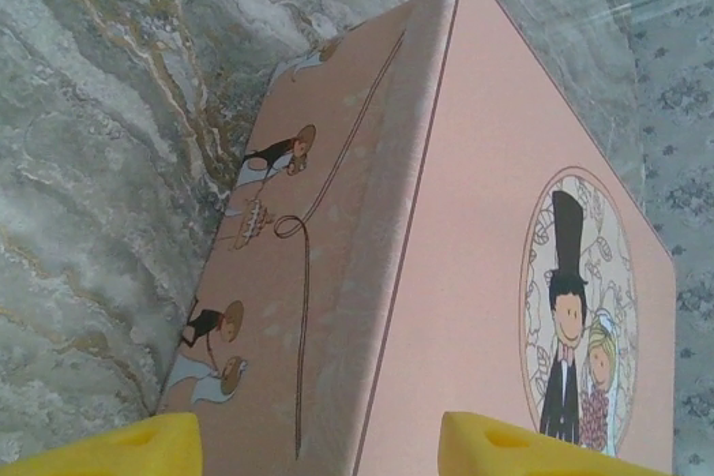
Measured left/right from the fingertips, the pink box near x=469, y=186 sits 0.04 m to the right.
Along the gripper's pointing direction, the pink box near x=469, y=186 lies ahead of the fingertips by 0.07 m.
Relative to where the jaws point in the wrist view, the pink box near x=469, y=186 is 0.02 m up.
